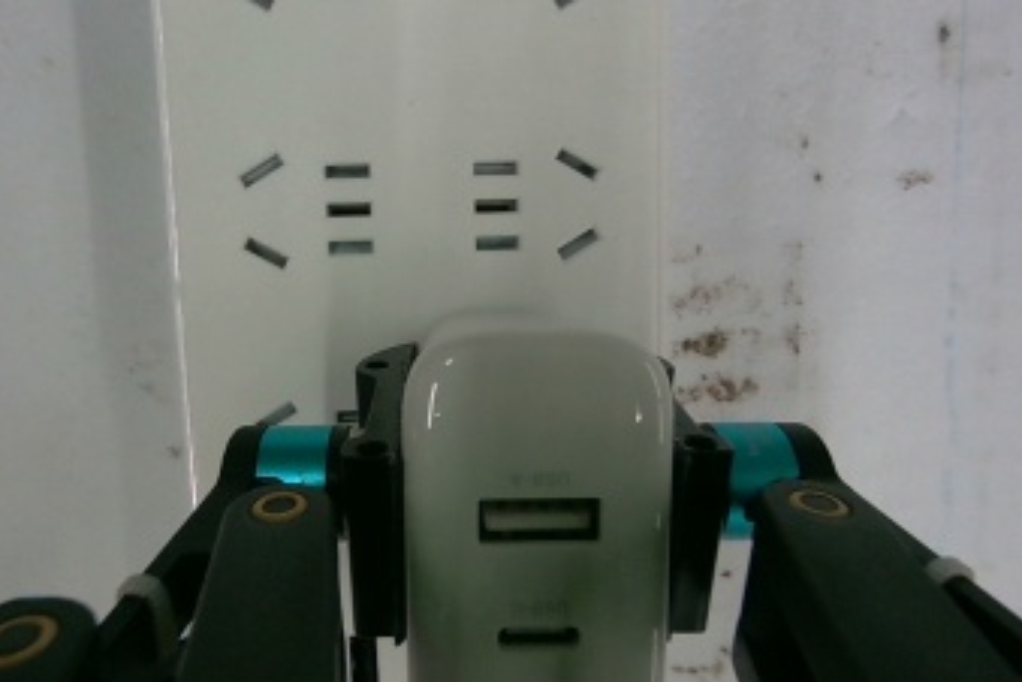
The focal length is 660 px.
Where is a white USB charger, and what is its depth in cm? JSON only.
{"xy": [538, 529], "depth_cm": 7.6}
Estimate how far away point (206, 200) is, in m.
0.109
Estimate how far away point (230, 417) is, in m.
0.113
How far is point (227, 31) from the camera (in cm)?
10.6
